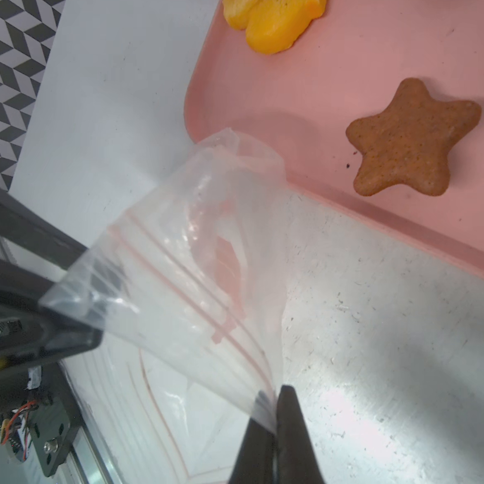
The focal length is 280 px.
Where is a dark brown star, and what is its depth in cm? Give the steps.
Pixel: (408, 137)
Edges: (356, 119), (448, 163)
Apparent size = √((448 − 356)² + (163 − 119)²) = 102 px
Real size ≈ 4.3 cm
Depth = focal length × real size / apparent size = 280 × 4.3 / 102 = 11.8 cm
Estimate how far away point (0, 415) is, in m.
0.302
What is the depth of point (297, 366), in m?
0.146
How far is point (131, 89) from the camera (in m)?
0.258
